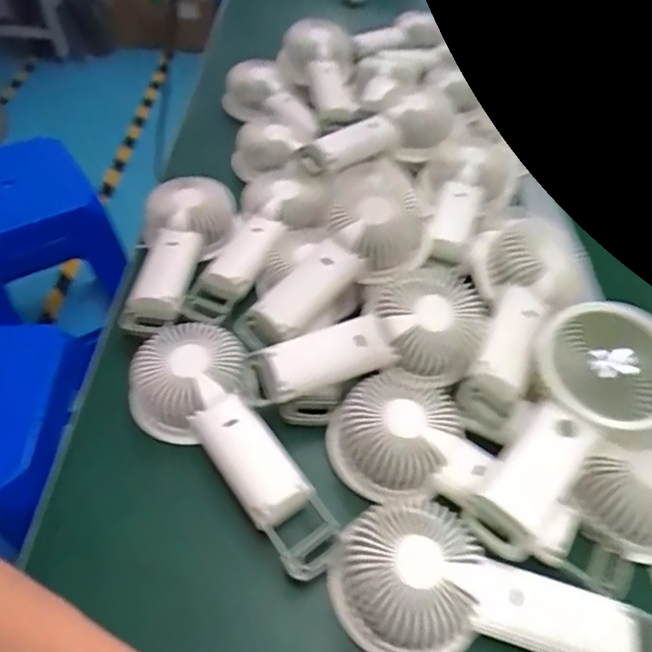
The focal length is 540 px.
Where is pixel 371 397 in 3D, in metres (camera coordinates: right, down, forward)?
(0.031, 0.048, 0.365)

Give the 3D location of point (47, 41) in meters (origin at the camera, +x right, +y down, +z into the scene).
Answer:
(-0.898, -0.918, 1.734)

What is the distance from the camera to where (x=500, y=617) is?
297 millimetres

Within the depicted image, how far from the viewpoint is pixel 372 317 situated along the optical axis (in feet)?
1.275

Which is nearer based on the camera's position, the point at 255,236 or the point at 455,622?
the point at 455,622

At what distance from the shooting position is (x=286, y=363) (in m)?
0.369

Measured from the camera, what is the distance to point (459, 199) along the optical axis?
1.599ft

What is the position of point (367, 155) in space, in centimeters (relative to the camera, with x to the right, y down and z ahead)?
(4.2, -17.1, 53.8)

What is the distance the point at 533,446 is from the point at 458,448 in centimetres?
4.8

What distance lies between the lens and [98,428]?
1.301ft

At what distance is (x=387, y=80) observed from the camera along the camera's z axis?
618mm

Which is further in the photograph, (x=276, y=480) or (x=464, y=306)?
(x=464, y=306)

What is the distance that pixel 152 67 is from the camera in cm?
180.6

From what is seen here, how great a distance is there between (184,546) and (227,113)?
1.730 feet

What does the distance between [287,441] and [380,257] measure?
160mm

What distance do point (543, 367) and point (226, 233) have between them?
0.308 metres

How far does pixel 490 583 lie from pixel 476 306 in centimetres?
18.7

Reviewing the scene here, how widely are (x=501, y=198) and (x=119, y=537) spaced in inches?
17.78

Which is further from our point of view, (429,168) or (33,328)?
(33,328)

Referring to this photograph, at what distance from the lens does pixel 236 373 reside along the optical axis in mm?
388

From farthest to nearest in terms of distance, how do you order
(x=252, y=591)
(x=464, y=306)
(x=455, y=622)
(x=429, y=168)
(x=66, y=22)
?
1. (x=66, y=22)
2. (x=429, y=168)
3. (x=464, y=306)
4. (x=252, y=591)
5. (x=455, y=622)

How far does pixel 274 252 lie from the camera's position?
1.515 feet

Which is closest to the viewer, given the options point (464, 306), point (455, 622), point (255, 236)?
point (455, 622)
